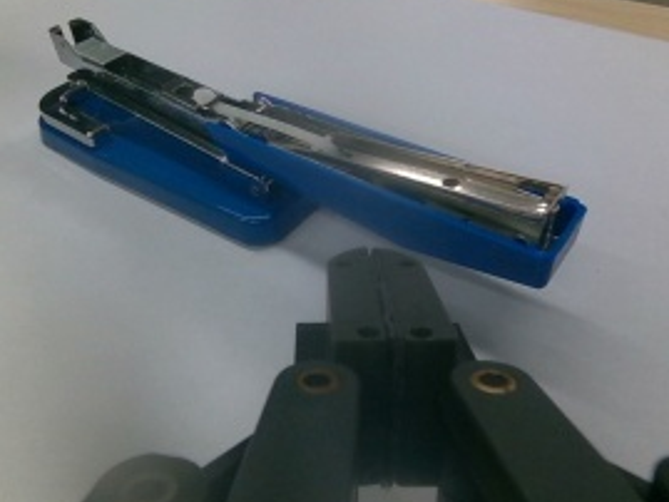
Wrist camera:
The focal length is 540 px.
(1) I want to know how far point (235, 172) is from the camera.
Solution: It's about 180 millimeters away.
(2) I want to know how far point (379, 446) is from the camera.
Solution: It's about 73 millimeters away.
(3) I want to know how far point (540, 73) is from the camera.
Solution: It's about 250 millimeters away.
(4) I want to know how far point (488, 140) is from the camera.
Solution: It's about 215 millimeters away.
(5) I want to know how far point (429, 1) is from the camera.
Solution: It's about 315 millimeters away.
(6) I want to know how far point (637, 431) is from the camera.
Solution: It's about 128 millimeters away.
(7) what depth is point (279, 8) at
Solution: 319 millimeters, roughly.
